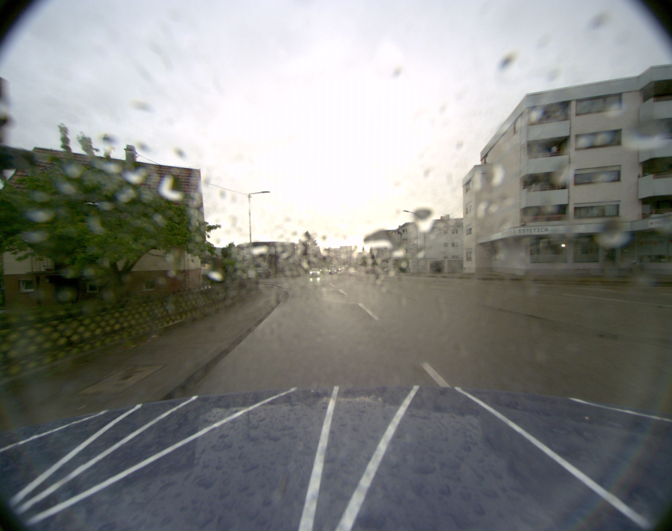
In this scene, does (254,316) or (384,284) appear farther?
(384,284)

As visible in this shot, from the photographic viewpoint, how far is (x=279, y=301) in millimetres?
11239

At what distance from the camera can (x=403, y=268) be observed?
45724 millimetres

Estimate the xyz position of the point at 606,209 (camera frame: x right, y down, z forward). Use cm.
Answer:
(2162, -471, 1895)

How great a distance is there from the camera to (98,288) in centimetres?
1173

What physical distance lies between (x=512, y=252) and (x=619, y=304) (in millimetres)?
16804

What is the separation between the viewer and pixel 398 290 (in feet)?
47.1

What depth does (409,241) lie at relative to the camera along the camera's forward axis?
65099 mm

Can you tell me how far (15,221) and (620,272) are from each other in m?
34.3

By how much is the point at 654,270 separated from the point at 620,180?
716cm

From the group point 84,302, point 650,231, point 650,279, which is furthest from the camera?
point 650,231

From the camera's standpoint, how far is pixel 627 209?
18.4 meters

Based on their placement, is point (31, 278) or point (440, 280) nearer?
point (31, 278)

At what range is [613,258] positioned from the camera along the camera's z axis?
19750 millimetres

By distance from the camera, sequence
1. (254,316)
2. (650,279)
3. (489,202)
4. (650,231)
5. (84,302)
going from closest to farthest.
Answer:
1. (254,316)
2. (84,302)
3. (650,279)
4. (650,231)
5. (489,202)

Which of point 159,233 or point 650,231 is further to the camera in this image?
point 650,231

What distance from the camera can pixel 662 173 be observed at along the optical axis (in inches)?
677

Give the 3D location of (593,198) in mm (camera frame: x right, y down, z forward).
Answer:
(20495, -5582, 18879)

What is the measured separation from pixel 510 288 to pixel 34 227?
21.4 m

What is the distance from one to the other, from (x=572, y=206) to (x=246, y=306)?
84.1 feet

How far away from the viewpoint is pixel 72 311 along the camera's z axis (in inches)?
365

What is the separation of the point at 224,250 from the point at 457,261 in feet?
181

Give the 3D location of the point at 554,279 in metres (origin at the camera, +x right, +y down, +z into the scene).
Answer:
(14.94, 0.78, 16.22)
